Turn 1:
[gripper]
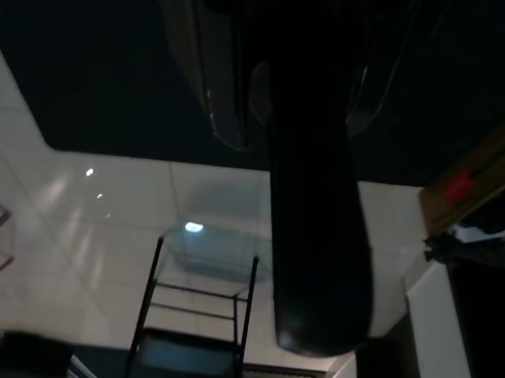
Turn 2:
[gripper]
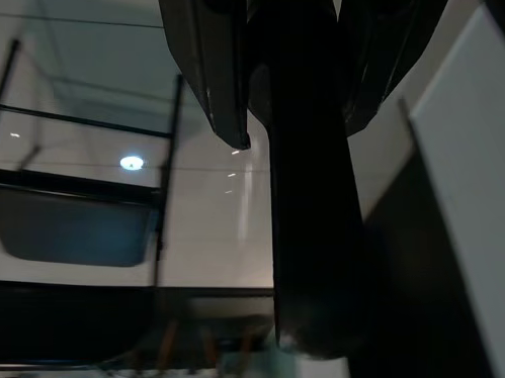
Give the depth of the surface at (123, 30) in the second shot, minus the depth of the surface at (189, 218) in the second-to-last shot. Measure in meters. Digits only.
-0.47
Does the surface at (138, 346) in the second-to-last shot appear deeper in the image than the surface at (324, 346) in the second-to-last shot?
Yes.
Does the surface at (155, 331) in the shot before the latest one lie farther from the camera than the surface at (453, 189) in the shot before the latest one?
Yes.
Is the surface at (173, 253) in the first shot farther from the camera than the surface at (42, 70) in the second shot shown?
Yes.
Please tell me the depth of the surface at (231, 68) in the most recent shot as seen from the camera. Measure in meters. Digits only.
0.07
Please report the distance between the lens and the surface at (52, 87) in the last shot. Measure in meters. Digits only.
0.92
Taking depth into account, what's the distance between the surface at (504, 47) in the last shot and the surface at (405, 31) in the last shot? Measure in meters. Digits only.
0.74
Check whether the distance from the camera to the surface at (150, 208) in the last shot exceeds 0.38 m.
Yes.
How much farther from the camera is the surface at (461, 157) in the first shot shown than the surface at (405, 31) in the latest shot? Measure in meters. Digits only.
0.91
